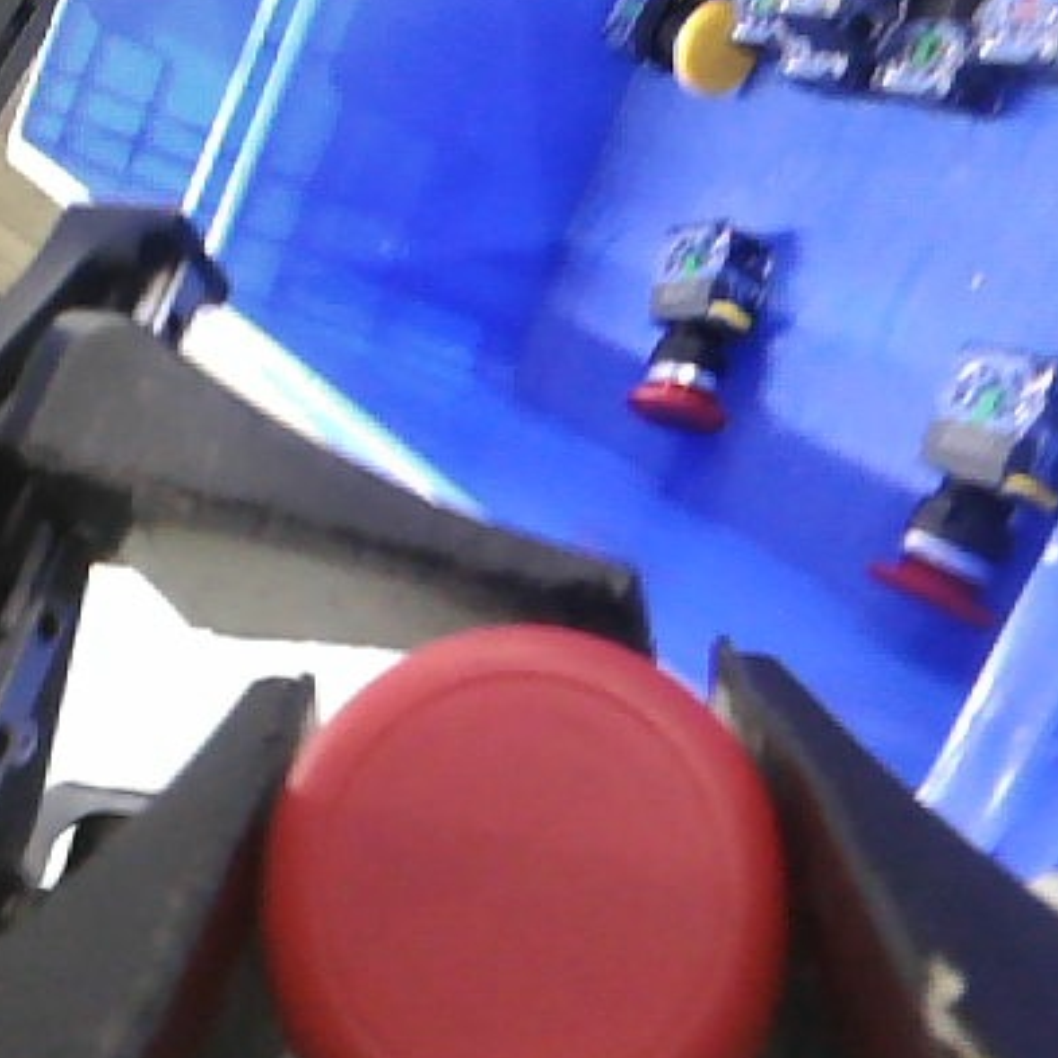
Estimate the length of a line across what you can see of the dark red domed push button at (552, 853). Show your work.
Actual size ~ 3.7 cm
Endpoints: (267, 853), (782, 853)
Apparent size = 782 - 267 = 515 px
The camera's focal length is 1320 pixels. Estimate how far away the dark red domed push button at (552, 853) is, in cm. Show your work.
Distance = focal length * actual size / apparent size = 1320 * 3.7 / 515 = 9.5 cm
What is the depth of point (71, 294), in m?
0.180
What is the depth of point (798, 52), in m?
0.498
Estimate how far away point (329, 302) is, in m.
0.587
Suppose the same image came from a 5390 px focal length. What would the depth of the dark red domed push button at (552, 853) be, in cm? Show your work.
Distance = focal length * actual size / apparent size = 5390 * 3.7 / 515 = 38.7 cm
